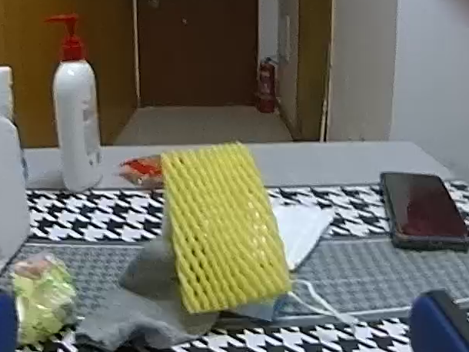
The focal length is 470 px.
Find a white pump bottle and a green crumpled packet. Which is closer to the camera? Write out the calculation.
White pump bottle: pixel (74, 112), depth ≈ 49.4 cm
Green crumpled packet: pixel (42, 298), depth ≈ 28.7 cm
Depths: 28.7 < 49.4
Closer to the camera: green crumpled packet
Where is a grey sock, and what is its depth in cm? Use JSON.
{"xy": [138, 316], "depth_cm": 25.6}
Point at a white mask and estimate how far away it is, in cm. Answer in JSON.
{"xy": [304, 229], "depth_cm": 42.8}
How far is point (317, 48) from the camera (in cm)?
283.3
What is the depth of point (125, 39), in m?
3.554
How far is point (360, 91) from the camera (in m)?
1.741
